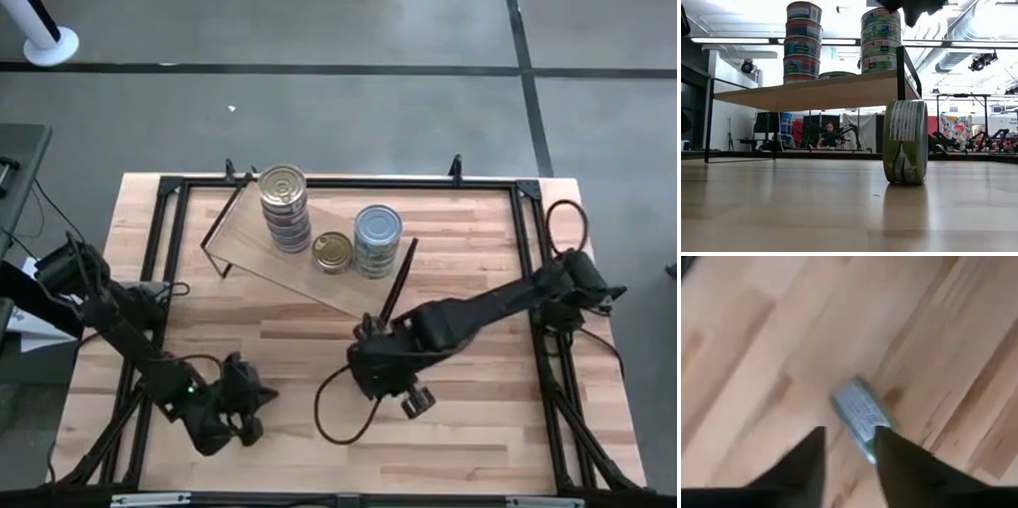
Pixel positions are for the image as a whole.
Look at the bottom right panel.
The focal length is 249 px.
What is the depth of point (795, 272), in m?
0.260
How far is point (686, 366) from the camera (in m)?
0.259
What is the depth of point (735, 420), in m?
0.263
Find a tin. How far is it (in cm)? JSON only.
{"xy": [860, 418], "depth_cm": 25.7}
